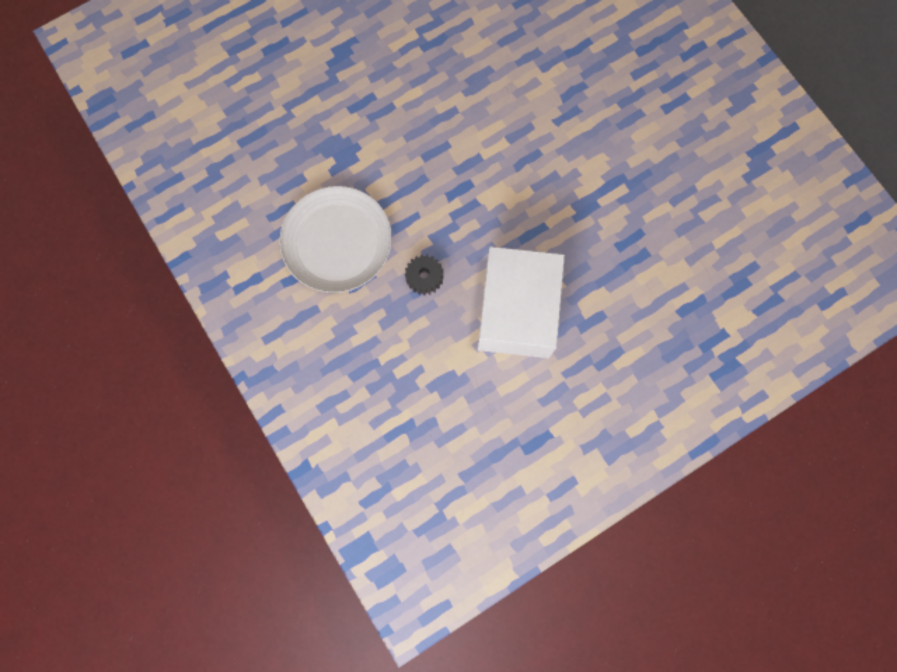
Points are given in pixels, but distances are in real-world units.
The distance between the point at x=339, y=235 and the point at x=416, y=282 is 12.8 centimetres.
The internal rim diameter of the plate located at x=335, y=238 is 14.6 centimetres.
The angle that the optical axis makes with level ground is 78 degrees.
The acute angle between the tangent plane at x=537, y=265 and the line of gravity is 90 degrees.
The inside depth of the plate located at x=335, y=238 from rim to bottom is 1.5 centimetres.
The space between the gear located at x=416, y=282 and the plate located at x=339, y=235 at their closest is 2.8 centimetres.
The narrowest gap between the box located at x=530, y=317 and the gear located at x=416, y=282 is 5.5 centimetres.
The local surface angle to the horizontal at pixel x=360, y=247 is 0 degrees.
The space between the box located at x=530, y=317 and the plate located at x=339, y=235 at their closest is 13.0 centimetres.
